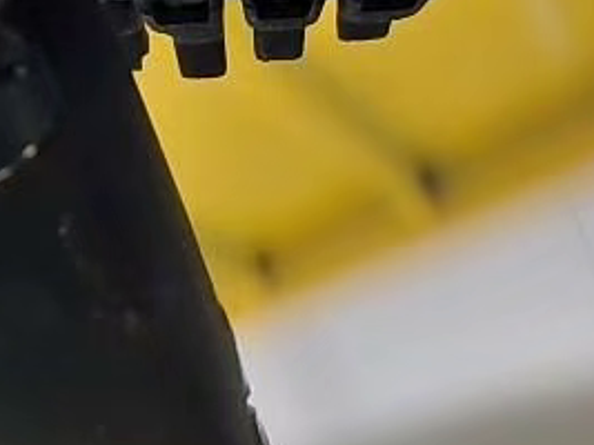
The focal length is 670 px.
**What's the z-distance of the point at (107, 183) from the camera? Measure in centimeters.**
Estimated at 6.0 centimeters.

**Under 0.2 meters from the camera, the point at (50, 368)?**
yes

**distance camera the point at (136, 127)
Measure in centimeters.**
Around 6.3 centimeters.

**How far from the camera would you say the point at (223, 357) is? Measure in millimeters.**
The point at (223, 357) sits about 77 millimeters away.

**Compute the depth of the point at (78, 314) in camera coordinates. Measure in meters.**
It's about 0.063 meters away.

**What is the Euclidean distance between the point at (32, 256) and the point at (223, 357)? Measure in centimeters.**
Somewhere around 2.7 centimeters.

